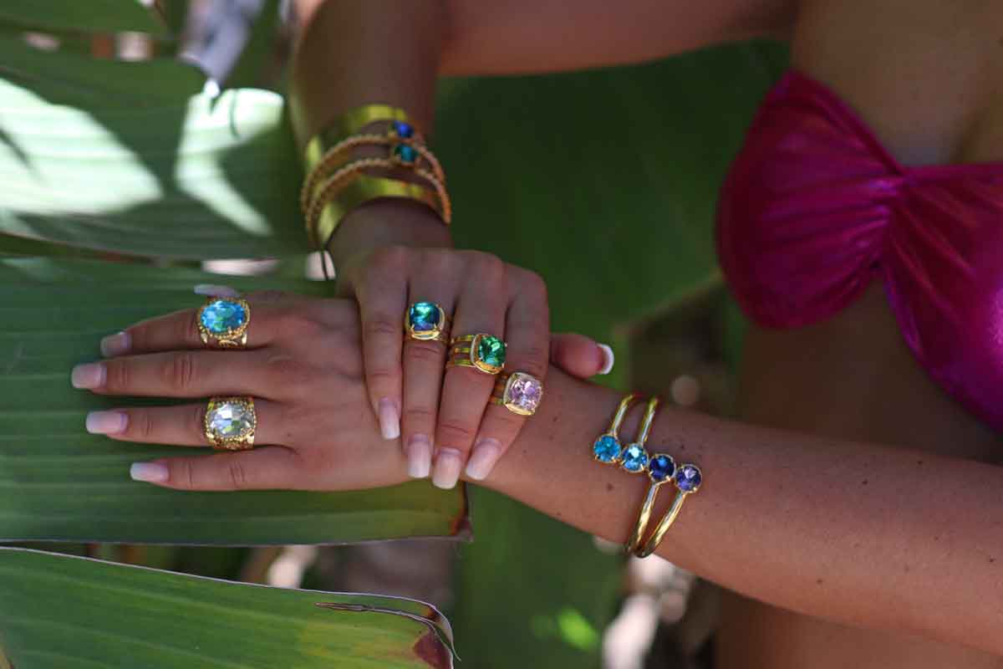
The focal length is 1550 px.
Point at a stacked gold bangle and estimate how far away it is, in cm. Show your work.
Pixel: (648, 467)
Edge pixels: (623, 397), (664, 536)
Apparent size = sqrt((664 - 623)^2 + (536 - 397)^2) = 145 px
Real size: about 5.9 cm
Depth = focal length * real size / apparent size = 1550 * 5.9 / 145 = 63.1 cm
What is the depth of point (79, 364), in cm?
63.1
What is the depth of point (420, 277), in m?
0.66
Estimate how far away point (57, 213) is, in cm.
70.7
